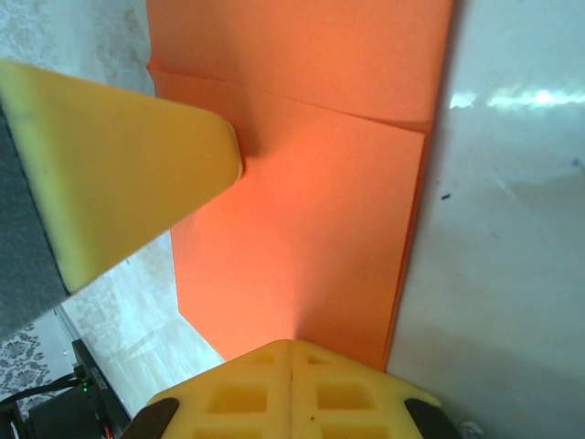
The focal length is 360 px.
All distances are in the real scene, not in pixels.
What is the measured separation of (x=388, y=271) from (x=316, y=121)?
0.031 metres

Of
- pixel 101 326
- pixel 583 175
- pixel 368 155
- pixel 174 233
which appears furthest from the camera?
pixel 101 326

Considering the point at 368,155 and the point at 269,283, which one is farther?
the point at 269,283

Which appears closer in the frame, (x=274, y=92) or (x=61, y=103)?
(x=61, y=103)

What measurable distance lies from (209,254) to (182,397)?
0.055 metres

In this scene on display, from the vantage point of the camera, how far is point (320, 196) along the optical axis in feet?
0.235

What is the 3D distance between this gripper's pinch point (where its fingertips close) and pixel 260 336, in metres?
0.015

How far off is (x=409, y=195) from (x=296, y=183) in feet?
0.086

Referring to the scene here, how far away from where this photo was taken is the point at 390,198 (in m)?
0.060

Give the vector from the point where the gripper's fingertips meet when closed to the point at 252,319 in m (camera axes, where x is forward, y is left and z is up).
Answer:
(0.011, 0.012, 0.007)

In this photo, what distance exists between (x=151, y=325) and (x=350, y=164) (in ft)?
0.534

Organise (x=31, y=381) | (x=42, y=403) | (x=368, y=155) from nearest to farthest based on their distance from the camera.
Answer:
(x=368, y=155)
(x=42, y=403)
(x=31, y=381)

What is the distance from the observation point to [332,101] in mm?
64

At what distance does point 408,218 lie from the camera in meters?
0.059

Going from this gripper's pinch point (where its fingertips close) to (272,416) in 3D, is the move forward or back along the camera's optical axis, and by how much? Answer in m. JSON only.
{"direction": "back", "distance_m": 0.035}

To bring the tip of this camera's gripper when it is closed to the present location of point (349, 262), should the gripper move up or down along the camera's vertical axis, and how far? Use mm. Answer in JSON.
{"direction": "up", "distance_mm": 28}

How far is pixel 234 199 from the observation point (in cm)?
9.5

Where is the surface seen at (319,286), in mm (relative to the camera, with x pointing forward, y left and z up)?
(79, -6, -14)

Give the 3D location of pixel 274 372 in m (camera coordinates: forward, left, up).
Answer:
(0.073, 0.004, -0.030)

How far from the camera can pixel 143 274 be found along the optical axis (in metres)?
0.174

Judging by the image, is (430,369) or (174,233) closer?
(430,369)

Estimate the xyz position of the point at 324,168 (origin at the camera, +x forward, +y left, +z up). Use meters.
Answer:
(0.069, -0.006, 0.010)

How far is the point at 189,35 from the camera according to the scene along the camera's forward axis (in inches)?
3.51

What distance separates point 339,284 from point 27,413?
41.7cm

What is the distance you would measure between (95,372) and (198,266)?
1.144 ft

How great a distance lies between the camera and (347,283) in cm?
7.2

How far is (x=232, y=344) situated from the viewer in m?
0.119
